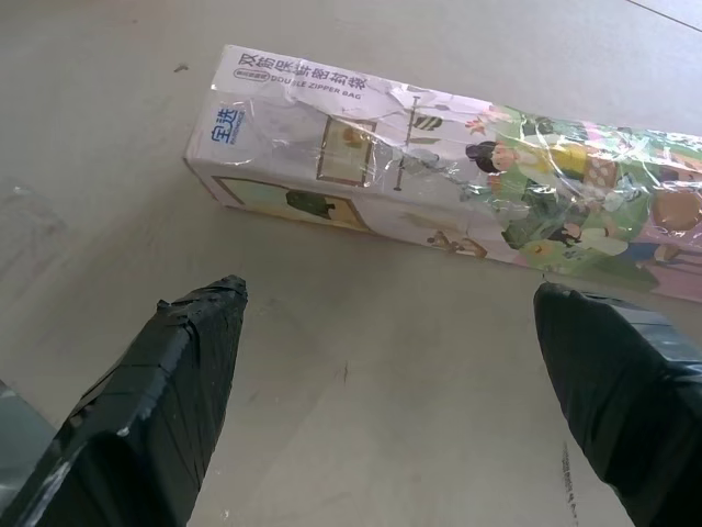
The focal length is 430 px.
Say the depth of point (274, 247). (in inches)

7.1

What's the as-the-crow-flies distance from point (366, 135) to point (587, 102), in inches?

5.8

Measure how far point (684, 38) and point (394, 144) are from each other. (in inches)

8.4

point (365, 228) or point (587, 102) nearer to camera

point (365, 228)

